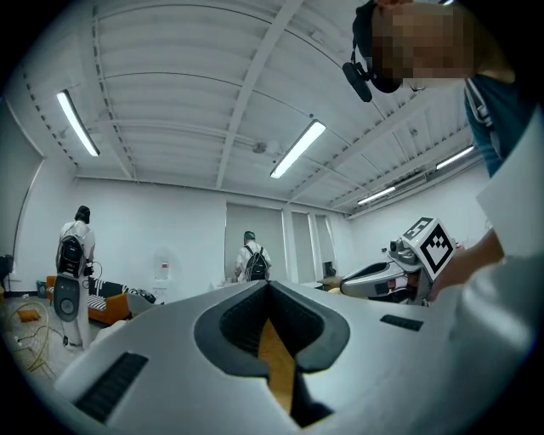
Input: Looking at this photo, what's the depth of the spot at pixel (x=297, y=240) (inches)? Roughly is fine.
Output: Looks like 151 in.
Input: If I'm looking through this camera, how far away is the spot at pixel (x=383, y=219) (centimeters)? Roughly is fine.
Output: It's about 401 cm away.
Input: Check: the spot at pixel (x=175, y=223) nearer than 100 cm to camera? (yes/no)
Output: no
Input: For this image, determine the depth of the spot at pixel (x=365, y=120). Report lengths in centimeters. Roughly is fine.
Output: Roughly 144 cm.
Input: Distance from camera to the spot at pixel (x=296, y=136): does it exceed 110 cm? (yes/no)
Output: yes
